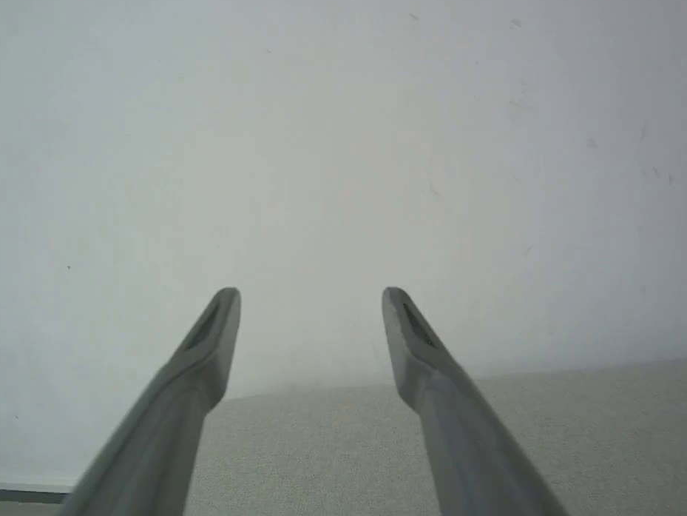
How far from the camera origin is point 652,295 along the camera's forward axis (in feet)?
1.69

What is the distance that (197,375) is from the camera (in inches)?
2.99

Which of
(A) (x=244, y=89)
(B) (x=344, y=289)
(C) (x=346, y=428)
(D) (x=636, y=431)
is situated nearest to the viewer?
(D) (x=636, y=431)

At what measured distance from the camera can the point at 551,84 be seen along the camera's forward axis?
44.0 centimetres

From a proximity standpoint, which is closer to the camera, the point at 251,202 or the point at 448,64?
the point at 448,64

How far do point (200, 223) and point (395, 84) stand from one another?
33.0cm

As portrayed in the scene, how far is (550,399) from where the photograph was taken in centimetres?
36.8

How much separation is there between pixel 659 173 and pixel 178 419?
0.60m

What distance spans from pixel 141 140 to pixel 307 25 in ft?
0.90

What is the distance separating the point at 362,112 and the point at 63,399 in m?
0.74

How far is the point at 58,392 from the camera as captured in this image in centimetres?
64.7

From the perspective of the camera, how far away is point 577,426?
32.7 centimetres

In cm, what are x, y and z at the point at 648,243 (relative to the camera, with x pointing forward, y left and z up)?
(49.3, -40.9, 2.0)

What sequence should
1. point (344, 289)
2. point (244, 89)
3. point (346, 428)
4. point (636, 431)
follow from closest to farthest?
1. point (636, 431)
2. point (346, 428)
3. point (244, 89)
4. point (344, 289)

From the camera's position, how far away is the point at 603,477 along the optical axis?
276mm

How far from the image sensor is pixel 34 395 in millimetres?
655

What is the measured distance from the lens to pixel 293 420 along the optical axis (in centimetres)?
43.1

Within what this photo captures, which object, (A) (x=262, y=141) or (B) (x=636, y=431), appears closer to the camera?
(B) (x=636, y=431)

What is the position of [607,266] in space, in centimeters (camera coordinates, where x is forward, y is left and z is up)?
(50.7, -36.1, -1.1)

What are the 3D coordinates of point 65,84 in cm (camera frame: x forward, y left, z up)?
(47.0, 39.0, 24.3)

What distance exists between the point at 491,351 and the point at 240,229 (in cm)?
41.6

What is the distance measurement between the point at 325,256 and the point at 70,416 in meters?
0.60
